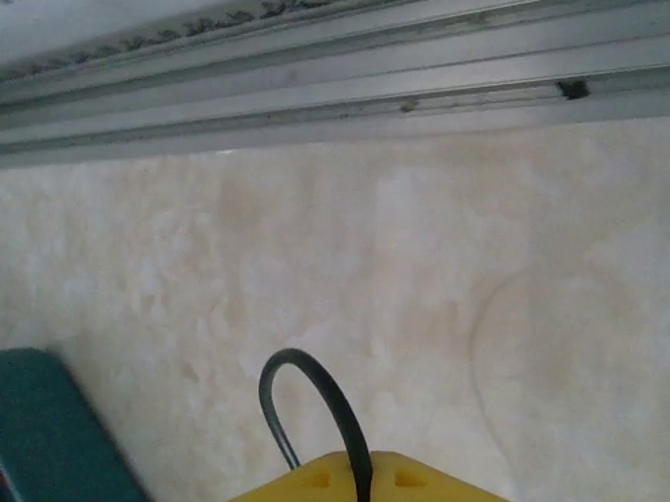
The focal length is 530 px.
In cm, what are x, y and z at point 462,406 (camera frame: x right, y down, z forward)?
(4.9, 6.0, 20.1)

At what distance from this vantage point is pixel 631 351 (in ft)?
0.549

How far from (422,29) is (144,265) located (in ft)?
0.630

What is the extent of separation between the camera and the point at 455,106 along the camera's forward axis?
20.5 centimetres

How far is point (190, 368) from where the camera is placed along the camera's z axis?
0.286 m

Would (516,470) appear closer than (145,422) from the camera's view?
Yes

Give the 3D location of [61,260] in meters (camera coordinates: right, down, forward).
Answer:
(-0.175, 0.006, 0.347)

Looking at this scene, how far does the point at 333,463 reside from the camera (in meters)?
0.083

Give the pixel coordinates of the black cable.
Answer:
(343,412)

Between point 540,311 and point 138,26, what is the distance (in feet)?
0.872

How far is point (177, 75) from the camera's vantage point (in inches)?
11.37

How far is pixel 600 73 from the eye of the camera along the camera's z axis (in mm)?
178

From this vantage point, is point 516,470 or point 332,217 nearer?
point 516,470

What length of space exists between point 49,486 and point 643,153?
1.024ft

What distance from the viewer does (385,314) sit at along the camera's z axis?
21.7 centimetres

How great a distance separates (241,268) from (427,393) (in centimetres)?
10.8

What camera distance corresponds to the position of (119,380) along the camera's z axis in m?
0.322
